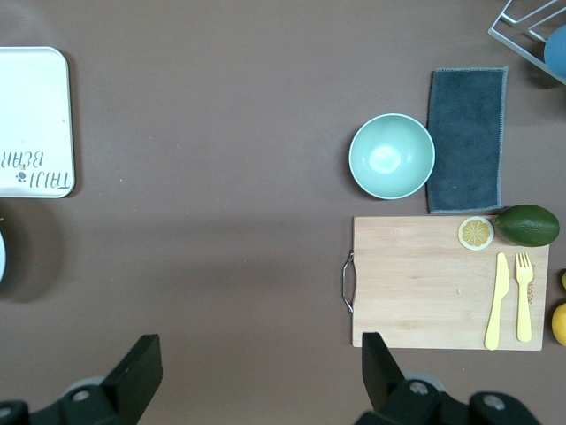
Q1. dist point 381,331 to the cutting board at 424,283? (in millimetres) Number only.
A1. 114

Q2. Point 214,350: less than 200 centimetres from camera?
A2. Yes.

